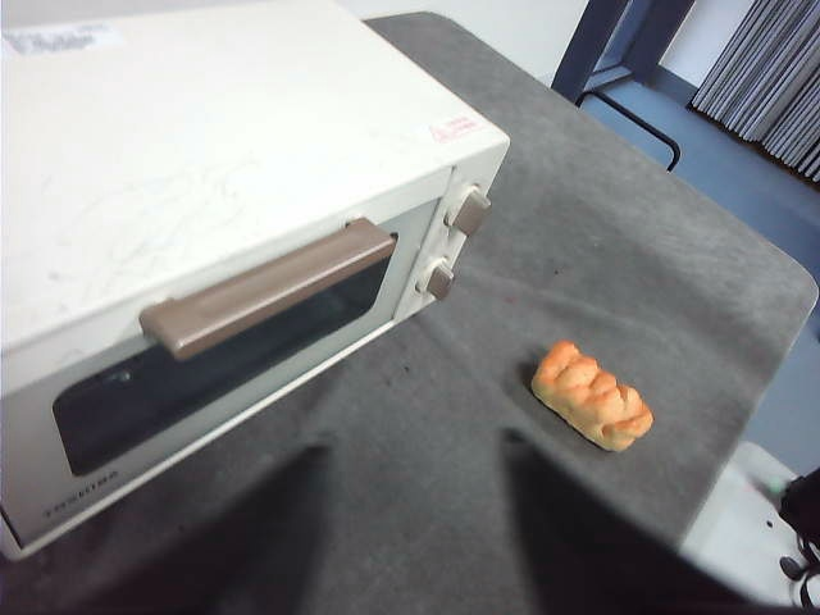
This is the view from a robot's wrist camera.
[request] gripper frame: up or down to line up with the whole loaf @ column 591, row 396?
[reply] Move the gripper down.
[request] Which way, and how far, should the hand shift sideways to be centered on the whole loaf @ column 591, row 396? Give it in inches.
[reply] Estimate: 5.7 inches right.
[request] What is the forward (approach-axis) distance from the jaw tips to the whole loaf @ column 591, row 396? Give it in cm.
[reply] The whole loaf @ column 591, row 396 is 33.4 centimeters ahead.
